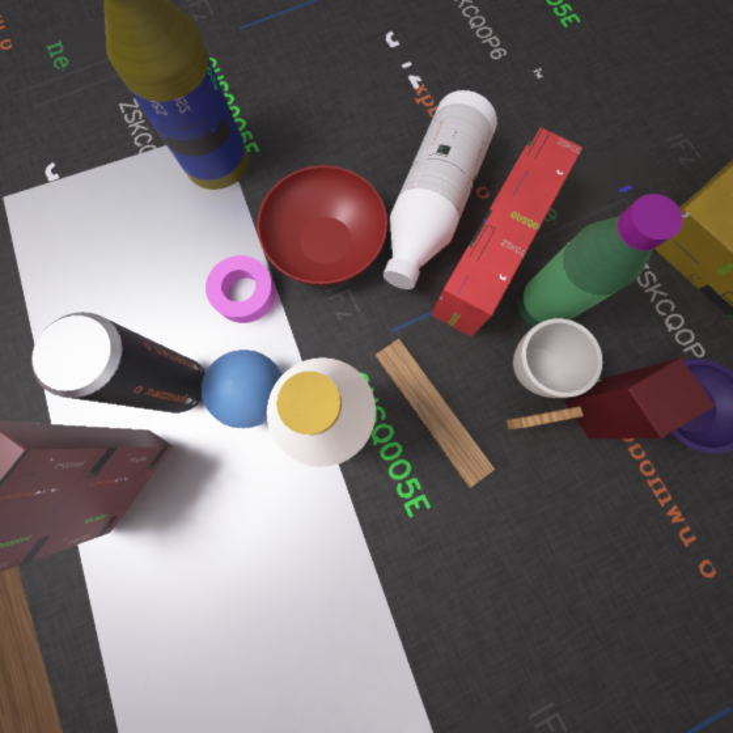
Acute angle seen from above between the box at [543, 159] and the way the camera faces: 31°
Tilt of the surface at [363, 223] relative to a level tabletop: 31°
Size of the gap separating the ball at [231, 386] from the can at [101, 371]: 0.01 metres
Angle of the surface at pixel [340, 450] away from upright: 30°
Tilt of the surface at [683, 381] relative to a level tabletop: 0°
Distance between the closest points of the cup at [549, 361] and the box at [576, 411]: 0.01 metres
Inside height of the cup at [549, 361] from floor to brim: 0.04 metres
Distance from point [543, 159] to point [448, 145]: 0.08 metres
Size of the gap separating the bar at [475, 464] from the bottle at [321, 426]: 0.03 metres
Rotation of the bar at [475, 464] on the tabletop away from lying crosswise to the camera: 55°
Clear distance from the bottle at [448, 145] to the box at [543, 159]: 0.02 metres
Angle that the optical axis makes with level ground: 79°
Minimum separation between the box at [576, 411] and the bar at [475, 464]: 0.03 metres
